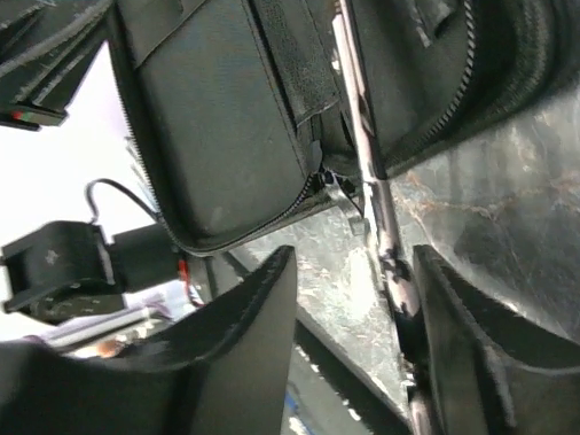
[INFO] L/R offset to the black pouch @ [221, 46]: 0.057m to the left.
[INFO] distance camera to the black pouch @ [221, 46]: 0.206m.
